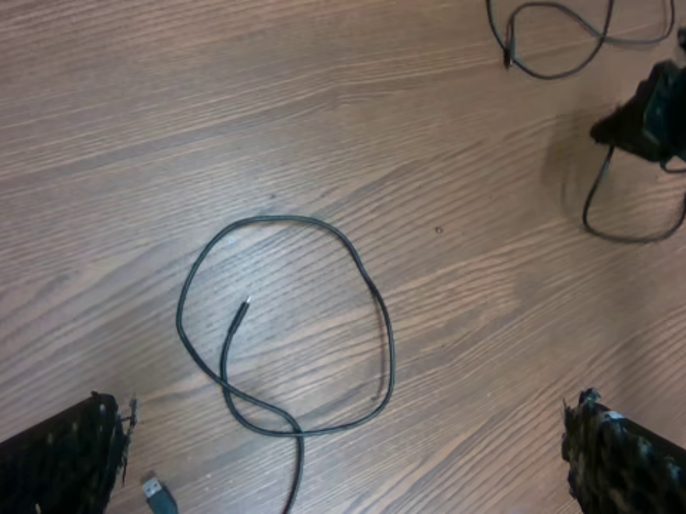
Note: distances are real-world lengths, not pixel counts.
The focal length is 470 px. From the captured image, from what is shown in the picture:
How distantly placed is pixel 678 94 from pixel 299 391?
1.447ft

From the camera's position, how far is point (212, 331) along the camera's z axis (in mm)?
416

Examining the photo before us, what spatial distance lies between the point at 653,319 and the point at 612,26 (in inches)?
16.00

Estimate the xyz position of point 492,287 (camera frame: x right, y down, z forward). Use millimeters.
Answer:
(165, 34, 510)

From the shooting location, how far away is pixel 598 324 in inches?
21.48

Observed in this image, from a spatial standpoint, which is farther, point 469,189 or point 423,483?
point 469,189

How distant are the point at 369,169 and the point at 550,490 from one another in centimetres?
39.5

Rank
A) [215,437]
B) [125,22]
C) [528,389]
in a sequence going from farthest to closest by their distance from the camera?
1. [528,389]
2. [125,22]
3. [215,437]

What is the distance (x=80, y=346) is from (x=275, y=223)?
195 mm

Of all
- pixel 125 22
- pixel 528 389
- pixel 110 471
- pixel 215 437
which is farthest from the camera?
pixel 528 389

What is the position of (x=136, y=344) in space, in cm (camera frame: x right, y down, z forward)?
(-17.5, 7.5, 39.6)

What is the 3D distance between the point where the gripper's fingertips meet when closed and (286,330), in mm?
346

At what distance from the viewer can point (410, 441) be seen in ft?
1.49

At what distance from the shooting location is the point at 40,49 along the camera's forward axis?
1.351 feet

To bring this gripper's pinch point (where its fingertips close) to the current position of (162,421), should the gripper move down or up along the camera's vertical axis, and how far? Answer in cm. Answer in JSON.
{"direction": "down", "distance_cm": 10.5}

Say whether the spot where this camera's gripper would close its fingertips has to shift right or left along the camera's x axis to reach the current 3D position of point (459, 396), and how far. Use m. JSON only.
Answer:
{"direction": "right", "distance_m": 0.119}

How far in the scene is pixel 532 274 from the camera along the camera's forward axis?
0.53 meters

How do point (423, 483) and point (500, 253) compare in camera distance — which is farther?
point (500, 253)

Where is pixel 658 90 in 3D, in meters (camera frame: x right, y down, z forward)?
(0.288, -0.152, 0.415)

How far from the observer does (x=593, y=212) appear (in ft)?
1.87

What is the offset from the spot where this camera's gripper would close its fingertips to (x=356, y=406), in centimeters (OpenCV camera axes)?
(1.2, 10.9, 34.8)

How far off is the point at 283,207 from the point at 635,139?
0.35 metres

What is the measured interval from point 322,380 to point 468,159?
0.962 ft

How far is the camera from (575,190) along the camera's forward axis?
1.862 ft

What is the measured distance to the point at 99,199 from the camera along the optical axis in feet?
1.33

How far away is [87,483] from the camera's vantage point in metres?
0.09

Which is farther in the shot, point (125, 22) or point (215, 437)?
point (125, 22)
